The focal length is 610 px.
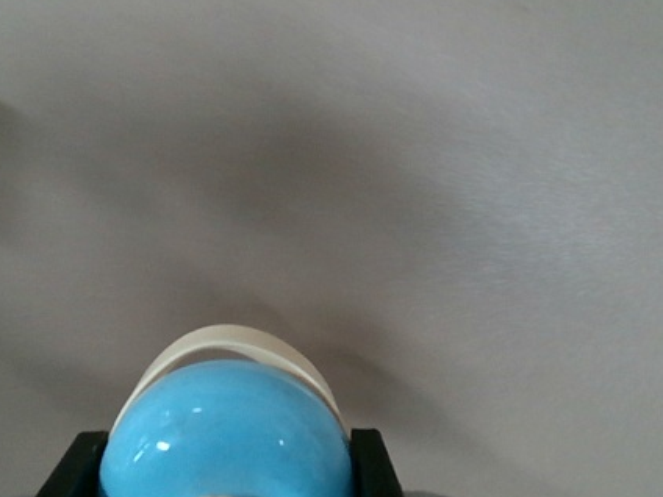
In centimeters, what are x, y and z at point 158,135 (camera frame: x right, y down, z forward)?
(-5.3, -3.5, 18.0)

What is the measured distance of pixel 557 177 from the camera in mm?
180

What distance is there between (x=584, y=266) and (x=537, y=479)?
0.07 m

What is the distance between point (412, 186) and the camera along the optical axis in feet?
0.59

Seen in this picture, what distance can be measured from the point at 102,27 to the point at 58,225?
2.49 inches

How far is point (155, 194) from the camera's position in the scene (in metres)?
0.18

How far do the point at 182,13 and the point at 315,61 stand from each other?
0.139 ft

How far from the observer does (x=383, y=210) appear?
182 millimetres

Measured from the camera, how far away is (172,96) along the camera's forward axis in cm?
17.8

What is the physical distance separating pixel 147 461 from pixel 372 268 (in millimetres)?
90

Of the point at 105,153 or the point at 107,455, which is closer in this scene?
the point at 107,455

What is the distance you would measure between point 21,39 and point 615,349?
202mm

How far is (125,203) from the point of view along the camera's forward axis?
183 millimetres

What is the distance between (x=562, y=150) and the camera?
17.9cm

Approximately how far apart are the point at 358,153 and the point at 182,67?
0.193ft

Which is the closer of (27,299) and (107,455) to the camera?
(107,455)

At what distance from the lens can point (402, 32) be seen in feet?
0.57

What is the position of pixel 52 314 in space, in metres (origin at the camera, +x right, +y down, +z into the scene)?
(-0.091, 0.022, 0.189)

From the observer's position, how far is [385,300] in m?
0.19

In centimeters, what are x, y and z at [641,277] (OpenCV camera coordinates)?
(8.9, 0.8, 18.4)
